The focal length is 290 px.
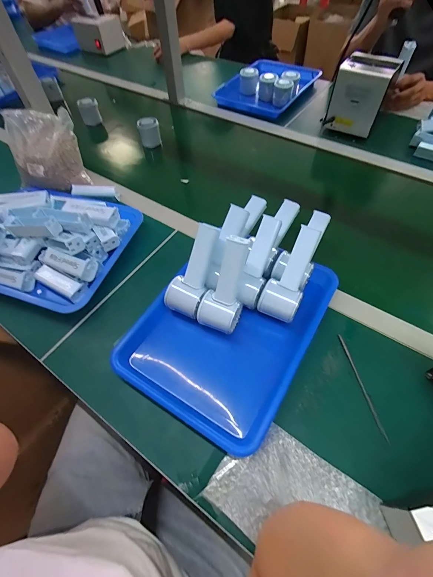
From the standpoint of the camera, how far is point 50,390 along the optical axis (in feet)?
2.19

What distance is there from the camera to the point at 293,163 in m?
0.92

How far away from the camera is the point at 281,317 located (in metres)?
0.46

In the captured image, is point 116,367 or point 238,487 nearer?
point 238,487

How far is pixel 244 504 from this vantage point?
1.143 ft

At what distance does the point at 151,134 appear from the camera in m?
0.80

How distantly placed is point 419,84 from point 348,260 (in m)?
0.55

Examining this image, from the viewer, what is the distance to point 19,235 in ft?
1.82

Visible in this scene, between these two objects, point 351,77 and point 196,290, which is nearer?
point 196,290

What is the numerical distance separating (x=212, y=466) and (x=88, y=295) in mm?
339

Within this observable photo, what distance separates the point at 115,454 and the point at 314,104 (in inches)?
41.92

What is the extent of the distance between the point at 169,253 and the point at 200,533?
500 mm

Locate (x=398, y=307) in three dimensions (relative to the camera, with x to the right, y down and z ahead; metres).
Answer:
(0.475, 0.050, 0.751)

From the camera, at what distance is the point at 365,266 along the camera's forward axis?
764 mm

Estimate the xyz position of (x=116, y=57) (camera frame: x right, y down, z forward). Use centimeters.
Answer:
(-45.0, -103.6, 129.0)

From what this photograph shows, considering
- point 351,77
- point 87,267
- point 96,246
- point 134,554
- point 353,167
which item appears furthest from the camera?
point 353,167

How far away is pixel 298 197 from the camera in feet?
3.26

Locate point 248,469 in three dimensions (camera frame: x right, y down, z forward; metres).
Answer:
(0.041, 0.233, 0.370)

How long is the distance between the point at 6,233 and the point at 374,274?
2.790 ft

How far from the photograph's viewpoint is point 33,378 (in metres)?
0.60

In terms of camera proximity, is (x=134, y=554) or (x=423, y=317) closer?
(x=134, y=554)

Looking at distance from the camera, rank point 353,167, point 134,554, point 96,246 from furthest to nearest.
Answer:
point 353,167 > point 96,246 > point 134,554

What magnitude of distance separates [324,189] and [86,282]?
2.917 feet
